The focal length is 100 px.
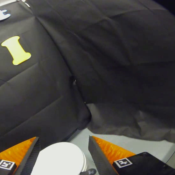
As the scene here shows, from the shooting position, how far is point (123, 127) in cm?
77.3

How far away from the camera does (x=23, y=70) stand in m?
0.67

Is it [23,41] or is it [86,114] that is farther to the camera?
[86,114]

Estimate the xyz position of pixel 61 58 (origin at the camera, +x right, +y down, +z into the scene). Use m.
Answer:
(-0.213, -0.295, 0.867)

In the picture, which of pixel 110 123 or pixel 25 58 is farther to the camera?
pixel 110 123

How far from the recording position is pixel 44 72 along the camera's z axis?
2.537 ft

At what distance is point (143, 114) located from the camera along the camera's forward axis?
66.1 cm

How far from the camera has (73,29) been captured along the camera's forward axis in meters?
0.64

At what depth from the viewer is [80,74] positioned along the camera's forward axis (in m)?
0.89

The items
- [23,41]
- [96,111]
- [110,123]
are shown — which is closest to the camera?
[23,41]

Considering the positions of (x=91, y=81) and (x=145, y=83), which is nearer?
(x=145, y=83)

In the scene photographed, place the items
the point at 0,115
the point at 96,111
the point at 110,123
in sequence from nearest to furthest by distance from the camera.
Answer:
the point at 0,115 < the point at 110,123 < the point at 96,111

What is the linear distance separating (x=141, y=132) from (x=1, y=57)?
1.23 meters

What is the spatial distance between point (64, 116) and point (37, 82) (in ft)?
1.36

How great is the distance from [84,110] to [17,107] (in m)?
0.64

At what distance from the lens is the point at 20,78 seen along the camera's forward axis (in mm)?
660

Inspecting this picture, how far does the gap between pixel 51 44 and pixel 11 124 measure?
83.7 cm

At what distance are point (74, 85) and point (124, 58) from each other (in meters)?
0.56

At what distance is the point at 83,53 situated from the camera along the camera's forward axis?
29.15 inches

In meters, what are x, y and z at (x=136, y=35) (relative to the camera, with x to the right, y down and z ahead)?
(0.273, -0.317, 0.439)

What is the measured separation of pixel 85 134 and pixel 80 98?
1.339ft

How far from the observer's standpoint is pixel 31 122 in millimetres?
679

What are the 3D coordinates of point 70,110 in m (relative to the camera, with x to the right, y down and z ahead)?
(-0.147, 0.235, 0.910)
